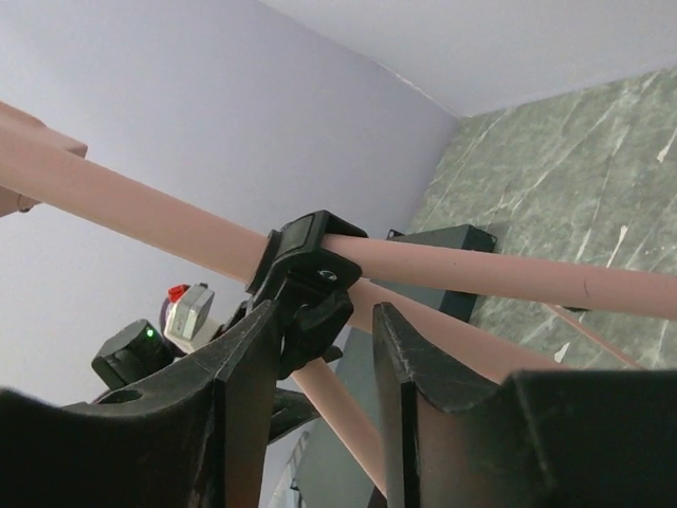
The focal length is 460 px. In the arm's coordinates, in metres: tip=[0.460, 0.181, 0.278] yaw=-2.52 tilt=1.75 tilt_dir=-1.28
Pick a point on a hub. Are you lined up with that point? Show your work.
Hub: pixel (307, 265)
Spot straight below the gripper: (328, 309)
Error right in the picture ≈ 0.008 m (measured parallel to the ground, though from here the point appears left of the landing spot)
Error up in the picture ≈ 0.006 m
Picture right, in the arm's axes = (cos(yaw), sin(yaw)) = (cos(-2.52), sin(-2.52)) = (-0.813, -0.582)
Picture up, in the arm's axes = (-sin(yaw), cos(yaw)) = (0.582, -0.813)
Move = error right × picture right + error up × picture up = 0.008 × (-0.813, -0.582) + 0.006 × (0.582, -0.813) = (-0.003, -0.010) m
New position = tip + move = (0.460, 0.181) + (-0.003, -0.010) = (0.457, 0.171) m
Length of the move = √((-0.003)² + (-0.010)²) = 0.010 m
Lined up (within 0.02 m)? 0.010 < 0.02, so yes
